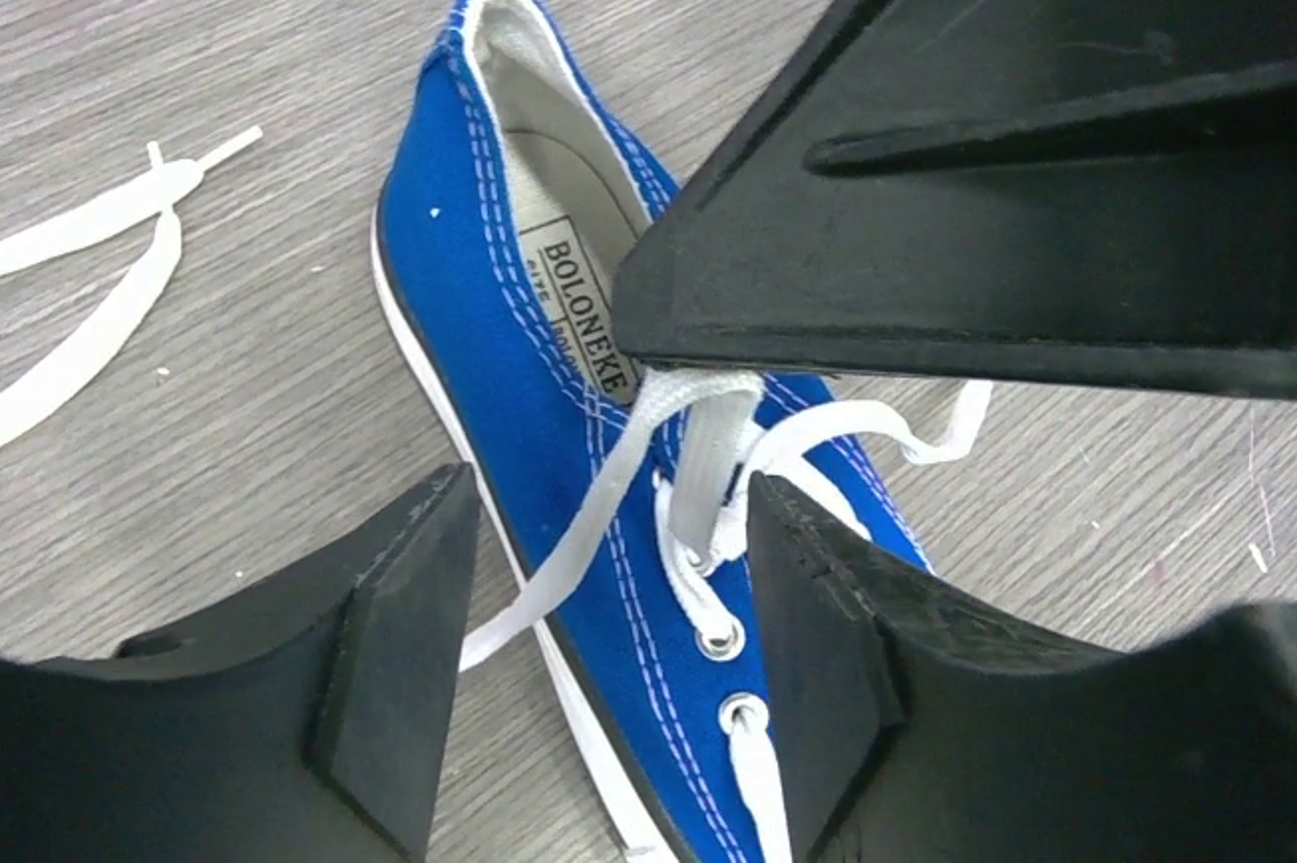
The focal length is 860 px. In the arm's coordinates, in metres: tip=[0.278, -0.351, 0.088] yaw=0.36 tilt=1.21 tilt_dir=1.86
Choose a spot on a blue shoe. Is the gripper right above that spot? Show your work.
Blue shoe: at (522, 287)
Spot straight below the gripper: (606, 493)
Gap right in the image ≈ -0.015 m
Gap up in the image ≈ 0.044 m
Image right, in the arm's axes = (cos(yaw), sin(yaw)) = (cos(0.36), sin(0.36)) = (0.936, 0.352)
Image up, in the arm's axes = (-sin(yaw), cos(yaw)) = (-0.352, 0.936)
Move = gap right · image right + gap up · image up = -0.015 · (0.936, 0.352) + 0.044 · (-0.352, 0.936) = (-0.030, 0.036) m
Goal = tip + move = (0.278, -0.351) + (-0.030, 0.036) = (0.248, -0.315) m
Distance to move = √((-0.030)² + 0.036²) = 0.047 m
Lined up (within 0.02 m)? 0.047 ≥ 0.02, so no
